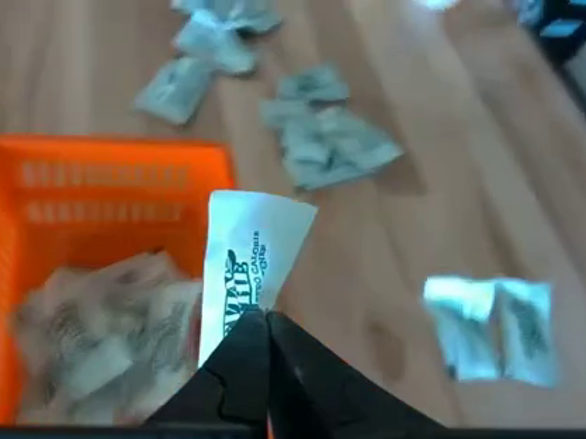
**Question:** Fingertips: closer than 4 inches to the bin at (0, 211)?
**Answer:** no

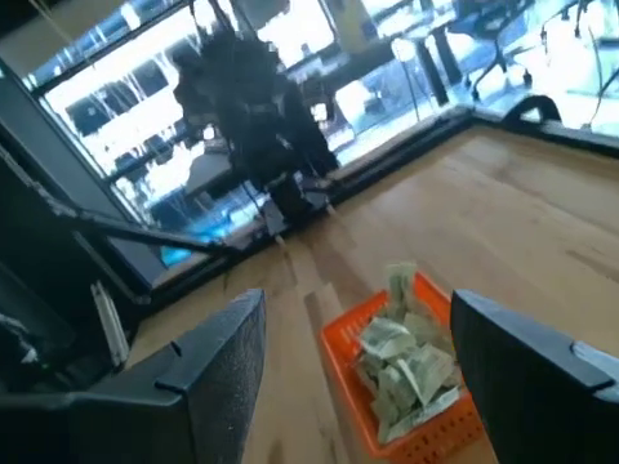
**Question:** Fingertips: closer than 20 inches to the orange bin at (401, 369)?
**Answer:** yes

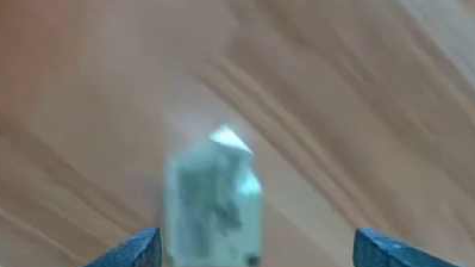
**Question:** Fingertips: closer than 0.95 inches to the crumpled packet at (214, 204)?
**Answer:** no

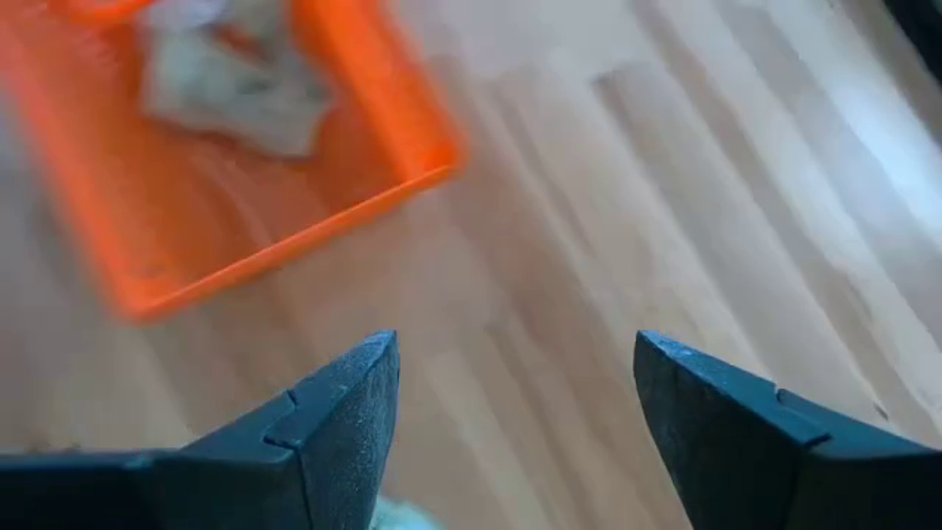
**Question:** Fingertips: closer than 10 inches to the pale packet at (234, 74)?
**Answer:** yes

